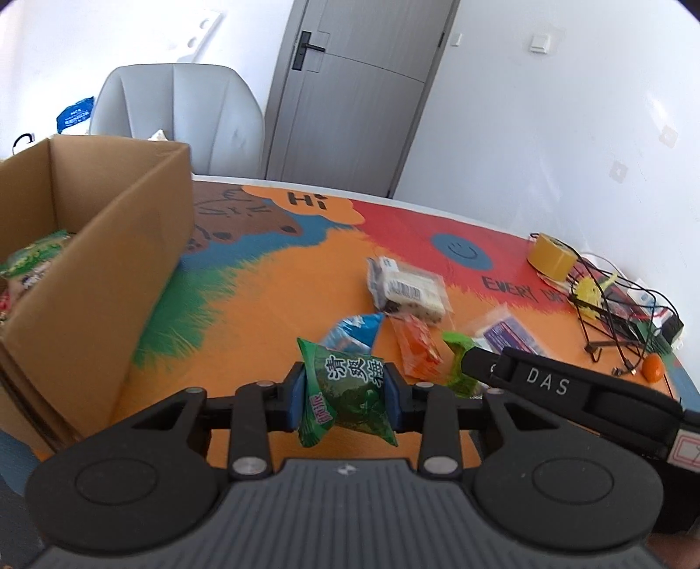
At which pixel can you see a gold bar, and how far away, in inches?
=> no gold bar in this image
Where in the image do you see the door, and how far from the camera (in inches)?
=> <354, 88>, 61.3 in
How far away from the viewer does the grey chair at <179, 114> sit (inches)? Number only.
=> 26.4
Where in the image can you see a dark green snack packet?
=> <345, 389>
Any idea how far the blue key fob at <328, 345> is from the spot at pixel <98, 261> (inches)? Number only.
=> no blue key fob in view
